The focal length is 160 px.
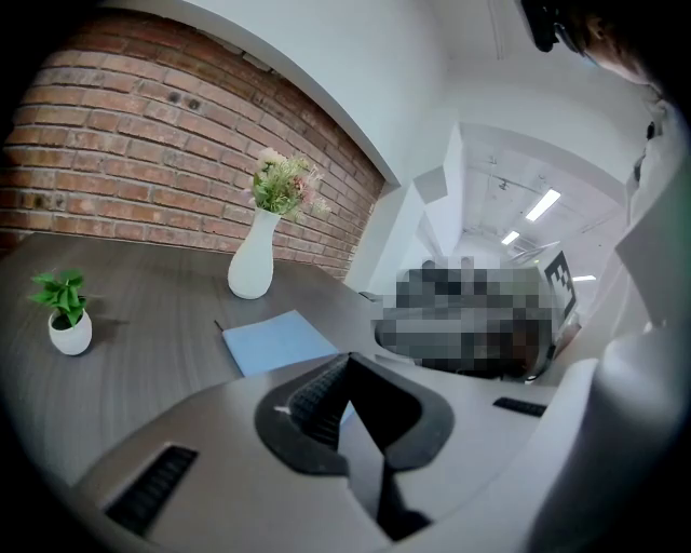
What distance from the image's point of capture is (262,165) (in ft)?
0.880

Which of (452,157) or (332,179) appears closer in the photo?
(332,179)

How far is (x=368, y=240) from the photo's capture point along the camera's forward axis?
1100 millimetres

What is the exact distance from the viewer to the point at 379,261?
1.063 metres

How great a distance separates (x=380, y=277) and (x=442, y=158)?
901mm

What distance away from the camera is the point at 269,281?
1.225 ft

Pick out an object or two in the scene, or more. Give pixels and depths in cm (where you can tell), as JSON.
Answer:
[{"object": "book", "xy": [280, 339], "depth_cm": 25.7}, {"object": "brick wall", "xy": [130, 162]}]

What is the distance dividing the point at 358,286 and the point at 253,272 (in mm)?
851

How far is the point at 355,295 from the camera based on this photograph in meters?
0.683

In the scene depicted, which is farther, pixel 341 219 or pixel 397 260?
pixel 397 260

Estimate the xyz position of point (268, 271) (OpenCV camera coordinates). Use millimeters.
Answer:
(-184, -7, 358)

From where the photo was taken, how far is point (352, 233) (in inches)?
41.13

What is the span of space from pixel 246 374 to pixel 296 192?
0.307m

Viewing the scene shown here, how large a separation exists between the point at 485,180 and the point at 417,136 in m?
3.119

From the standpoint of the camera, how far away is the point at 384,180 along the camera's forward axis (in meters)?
1.043

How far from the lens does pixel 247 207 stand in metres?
0.524

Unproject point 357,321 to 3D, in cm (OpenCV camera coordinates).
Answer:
(3.2, 13.9, 47.1)

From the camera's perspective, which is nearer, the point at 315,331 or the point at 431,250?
the point at 315,331
